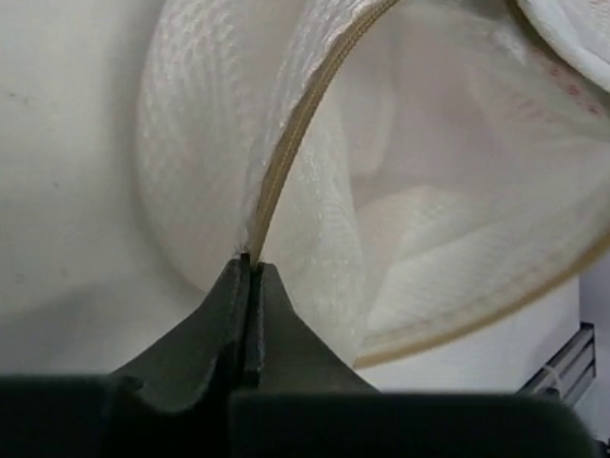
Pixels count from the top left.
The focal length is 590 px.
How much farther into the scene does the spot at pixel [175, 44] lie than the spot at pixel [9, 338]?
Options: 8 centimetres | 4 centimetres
4 centimetres
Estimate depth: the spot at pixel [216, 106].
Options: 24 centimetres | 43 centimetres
24 centimetres
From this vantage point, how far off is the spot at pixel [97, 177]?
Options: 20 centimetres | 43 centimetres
20 centimetres
